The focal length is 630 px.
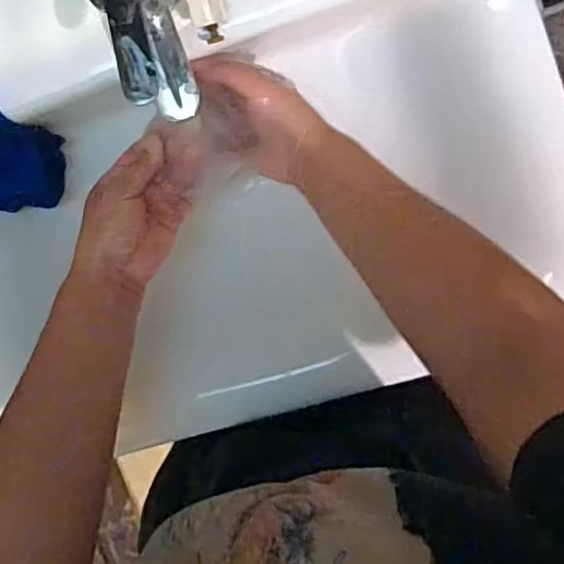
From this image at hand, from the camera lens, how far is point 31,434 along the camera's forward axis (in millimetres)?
416

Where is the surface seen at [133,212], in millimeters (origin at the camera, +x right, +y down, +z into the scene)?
(-115, -54, 469)

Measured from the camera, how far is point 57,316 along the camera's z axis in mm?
449

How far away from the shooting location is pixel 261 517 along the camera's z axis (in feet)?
1.156

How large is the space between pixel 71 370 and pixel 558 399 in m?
0.297

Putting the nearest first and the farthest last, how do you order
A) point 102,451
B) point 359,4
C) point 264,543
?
point 264,543 → point 102,451 → point 359,4

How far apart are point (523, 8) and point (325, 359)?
12.68 inches

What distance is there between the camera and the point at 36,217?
56.9 centimetres

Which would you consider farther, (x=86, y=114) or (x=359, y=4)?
(x=86, y=114)

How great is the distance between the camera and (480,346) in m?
0.386

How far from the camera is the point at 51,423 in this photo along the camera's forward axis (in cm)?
42.4

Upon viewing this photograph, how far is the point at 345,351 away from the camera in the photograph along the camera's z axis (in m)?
0.557

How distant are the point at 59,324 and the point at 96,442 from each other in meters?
0.083

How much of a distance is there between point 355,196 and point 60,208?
29.0 centimetres

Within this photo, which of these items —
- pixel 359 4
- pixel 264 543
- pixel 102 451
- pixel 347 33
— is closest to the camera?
pixel 264 543

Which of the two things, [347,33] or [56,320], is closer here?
[56,320]

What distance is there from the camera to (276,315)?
57.2 cm

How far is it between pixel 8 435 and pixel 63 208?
239 mm

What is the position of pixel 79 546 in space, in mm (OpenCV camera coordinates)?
(-127, 157, 413)

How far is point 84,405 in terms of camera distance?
0.442 meters

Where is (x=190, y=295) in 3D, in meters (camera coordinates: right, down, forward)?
(-0.088, 0.009, 0.593)

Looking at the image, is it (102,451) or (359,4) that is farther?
(359,4)

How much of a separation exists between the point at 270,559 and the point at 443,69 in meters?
0.381
